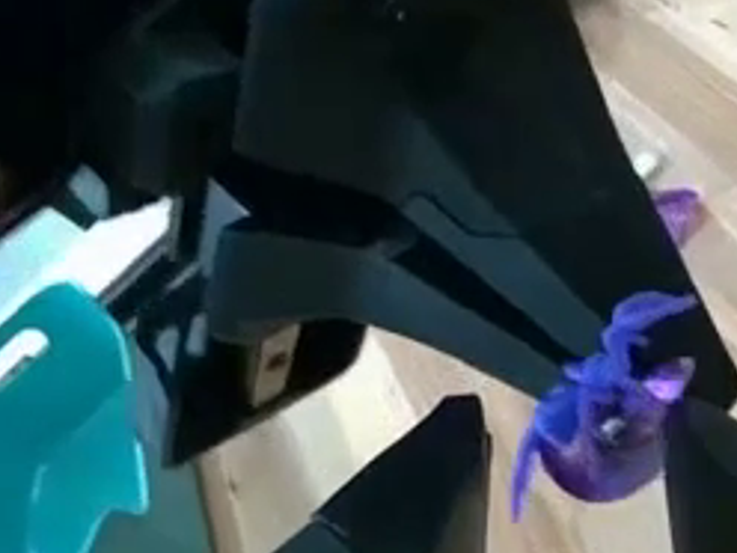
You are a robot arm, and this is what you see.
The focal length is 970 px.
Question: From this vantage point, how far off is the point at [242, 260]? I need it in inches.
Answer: 6.2 inches.

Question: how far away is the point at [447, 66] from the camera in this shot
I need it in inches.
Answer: 5.4 inches.

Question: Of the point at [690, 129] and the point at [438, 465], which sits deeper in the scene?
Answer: The point at [690, 129].

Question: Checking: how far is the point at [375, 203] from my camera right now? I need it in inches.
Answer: 5.9 inches.

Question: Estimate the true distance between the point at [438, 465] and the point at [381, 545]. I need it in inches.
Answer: 0.6 inches.

